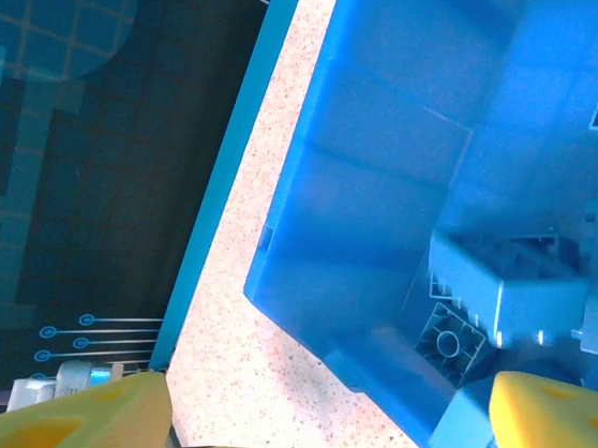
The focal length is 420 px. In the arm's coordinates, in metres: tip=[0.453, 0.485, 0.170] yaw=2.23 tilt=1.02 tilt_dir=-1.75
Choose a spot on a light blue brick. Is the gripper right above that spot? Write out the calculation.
Light blue brick: pixel (504, 286)
Spot straight below the gripper: (567, 360)
Error right in the picture ≈ 0.010 m (measured in the arm's xy plane; from this camera angle, the point appears left of the landing spot)
Error up in the picture ≈ 0.028 m
Picture right, in the arm's axes = (cos(yaw), sin(yaw)) = (cos(2.23), sin(2.23)) = (-0.612, 0.790)
Picture up, in the arm's axes = (-sin(yaw), cos(yaw)) = (-0.790, -0.612)
Move = error right × picture right + error up × picture up = 0.010 × (-0.612, 0.790) + 0.028 × (-0.790, -0.612) = (-0.028, -0.009) m
Goal = tip + move = (0.453, 0.485) + (-0.028, -0.009) = (0.425, 0.476) m
Length of the move = √((-0.028)² + (-0.009)²) = 0.029 m
Lined up (within 0.02 m)? 0.029 ≥ 0.02, so no
